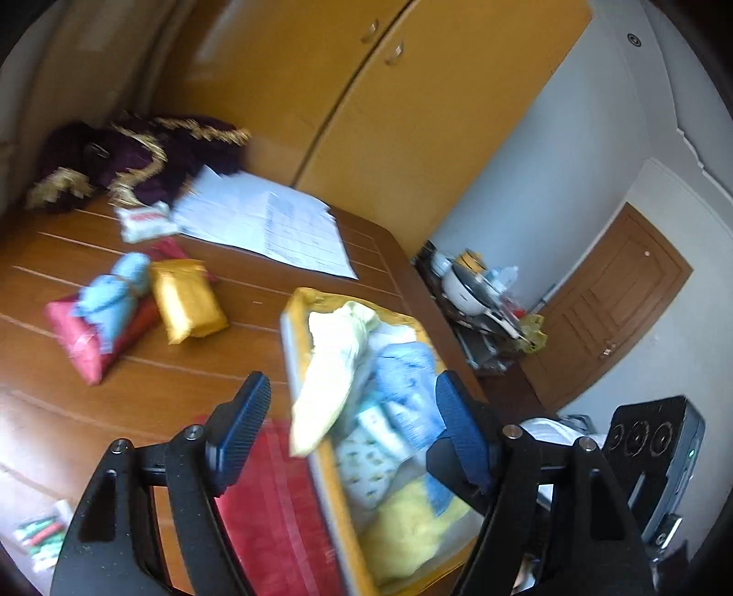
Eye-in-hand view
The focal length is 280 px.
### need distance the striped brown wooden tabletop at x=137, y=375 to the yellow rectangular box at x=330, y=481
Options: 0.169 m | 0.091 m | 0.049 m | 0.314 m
0.169 m

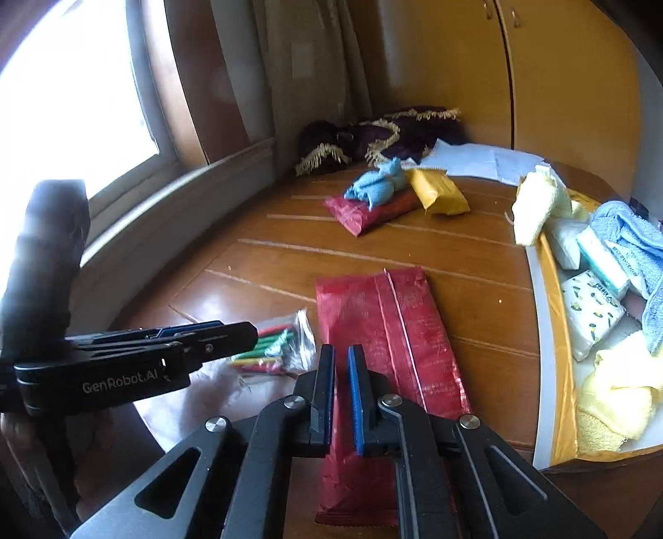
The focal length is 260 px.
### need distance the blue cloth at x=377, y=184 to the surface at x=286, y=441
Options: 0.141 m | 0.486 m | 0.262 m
0.262 m

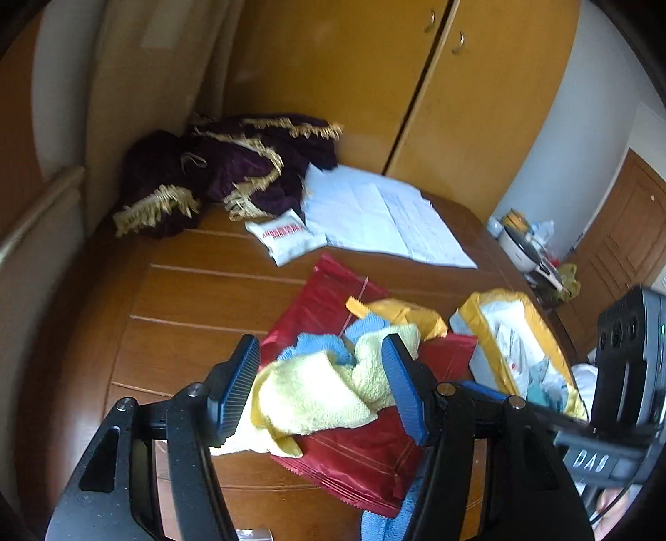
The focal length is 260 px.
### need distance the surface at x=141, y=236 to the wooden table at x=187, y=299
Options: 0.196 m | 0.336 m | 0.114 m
0.114 m

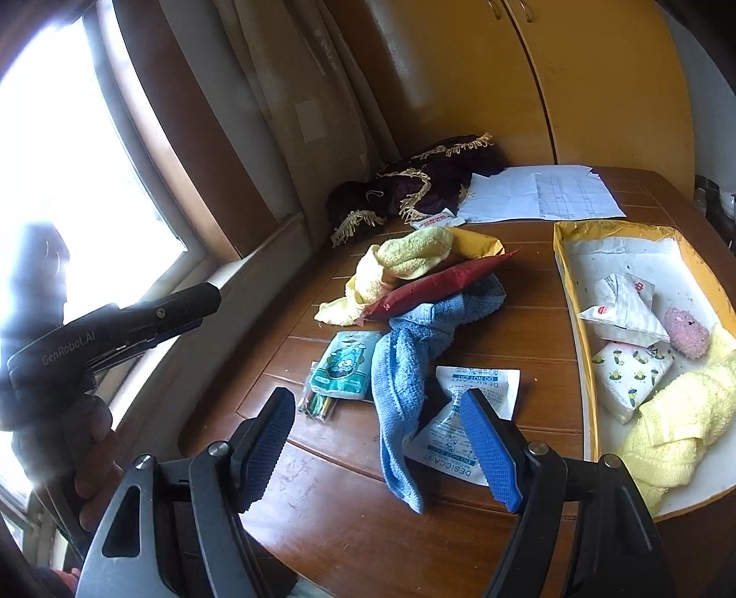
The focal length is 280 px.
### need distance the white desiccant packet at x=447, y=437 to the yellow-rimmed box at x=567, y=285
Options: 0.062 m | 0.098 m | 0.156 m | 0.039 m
0.156 m

